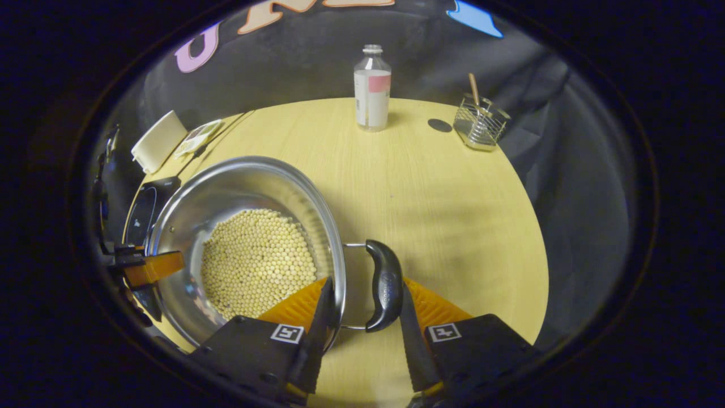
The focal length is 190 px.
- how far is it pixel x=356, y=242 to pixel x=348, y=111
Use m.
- approximately 0.34 m
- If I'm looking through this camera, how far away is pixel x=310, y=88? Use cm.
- approximately 37 cm
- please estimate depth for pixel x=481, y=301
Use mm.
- approximately 168 mm
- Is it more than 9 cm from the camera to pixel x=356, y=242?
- yes
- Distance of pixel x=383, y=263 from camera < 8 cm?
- no
